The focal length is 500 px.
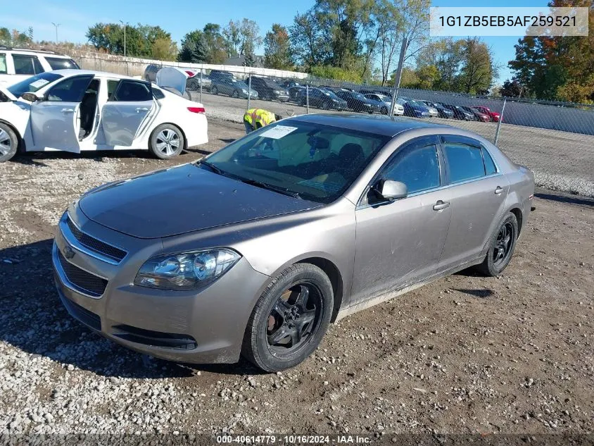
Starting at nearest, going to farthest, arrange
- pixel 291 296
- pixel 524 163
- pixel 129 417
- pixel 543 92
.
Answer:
pixel 129 417
pixel 291 296
pixel 524 163
pixel 543 92

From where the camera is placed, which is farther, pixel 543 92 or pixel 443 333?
pixel 543 92

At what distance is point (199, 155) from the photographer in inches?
429

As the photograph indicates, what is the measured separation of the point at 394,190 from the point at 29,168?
22.6 ft

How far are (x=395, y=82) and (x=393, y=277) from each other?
13.6 metres

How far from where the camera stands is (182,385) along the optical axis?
10.1 feet

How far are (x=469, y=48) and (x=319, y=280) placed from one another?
213ft

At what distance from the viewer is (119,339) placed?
2860 mm

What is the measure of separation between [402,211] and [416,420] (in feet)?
5.06

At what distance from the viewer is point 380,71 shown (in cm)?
7180

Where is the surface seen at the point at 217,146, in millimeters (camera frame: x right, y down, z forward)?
(-1965, -1887, 12322)

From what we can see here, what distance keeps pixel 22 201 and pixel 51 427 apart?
4638mm

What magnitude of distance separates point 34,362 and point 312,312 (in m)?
1.78

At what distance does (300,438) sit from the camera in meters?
2.73

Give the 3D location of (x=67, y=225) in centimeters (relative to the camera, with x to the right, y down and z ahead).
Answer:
(-157, 2, 339)

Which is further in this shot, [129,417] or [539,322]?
[539,322]

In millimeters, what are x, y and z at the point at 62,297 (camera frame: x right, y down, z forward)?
(-1540, 489, 3257)

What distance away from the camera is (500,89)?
6283cm

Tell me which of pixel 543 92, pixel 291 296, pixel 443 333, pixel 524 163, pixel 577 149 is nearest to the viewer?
pixel 291 296

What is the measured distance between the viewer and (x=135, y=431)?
2.64 metres

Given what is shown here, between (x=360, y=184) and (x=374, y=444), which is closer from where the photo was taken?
(x=374, y=444)

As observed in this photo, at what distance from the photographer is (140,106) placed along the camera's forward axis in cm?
924

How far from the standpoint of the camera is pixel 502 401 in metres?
3.25
